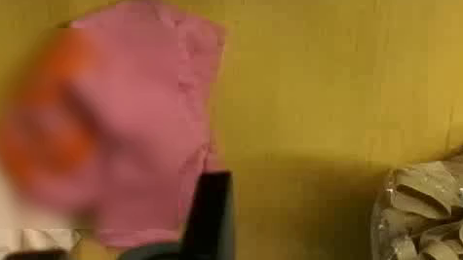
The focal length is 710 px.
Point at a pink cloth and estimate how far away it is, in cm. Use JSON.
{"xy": [144, 86], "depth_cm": 57.9}
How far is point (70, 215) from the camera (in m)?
0.603
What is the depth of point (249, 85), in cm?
60.7
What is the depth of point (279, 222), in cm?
64.1
